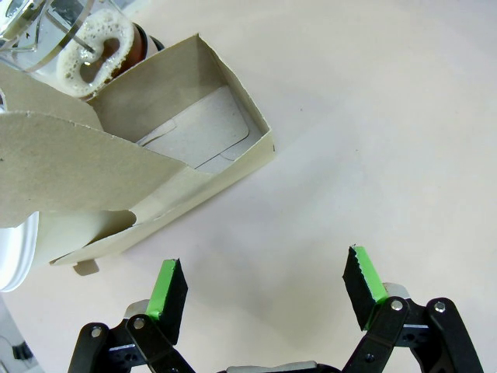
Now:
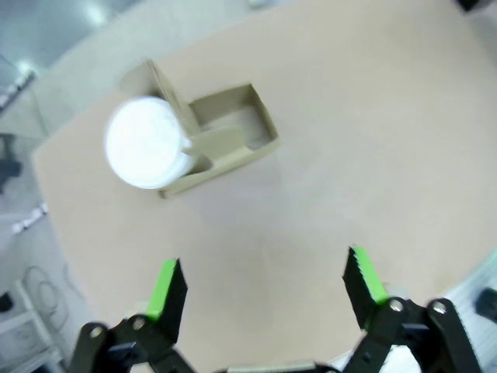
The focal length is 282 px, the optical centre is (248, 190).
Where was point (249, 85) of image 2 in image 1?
[196, 36]
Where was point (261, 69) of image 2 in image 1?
[232, 28]
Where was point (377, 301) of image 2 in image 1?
on the gripper
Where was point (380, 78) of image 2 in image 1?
[422, 19]
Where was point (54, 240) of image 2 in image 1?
hidden
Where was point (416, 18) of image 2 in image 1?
out of view
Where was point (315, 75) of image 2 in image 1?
[323, 23]
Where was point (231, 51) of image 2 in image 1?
[184, 14]
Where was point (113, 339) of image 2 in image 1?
on the gripper
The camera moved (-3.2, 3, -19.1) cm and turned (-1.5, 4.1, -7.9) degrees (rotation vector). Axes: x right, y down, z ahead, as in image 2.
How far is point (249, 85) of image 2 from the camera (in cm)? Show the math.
Same point in image 1: (196, 36)
Lens distortion: too large to triangulate
Estimated depth ≈ 34.8 cm
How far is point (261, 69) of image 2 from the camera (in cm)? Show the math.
Same point in image 1: (232, 28)
Lens distortion: too large to triangulate
Estimated depth ≈ 43.4 cm
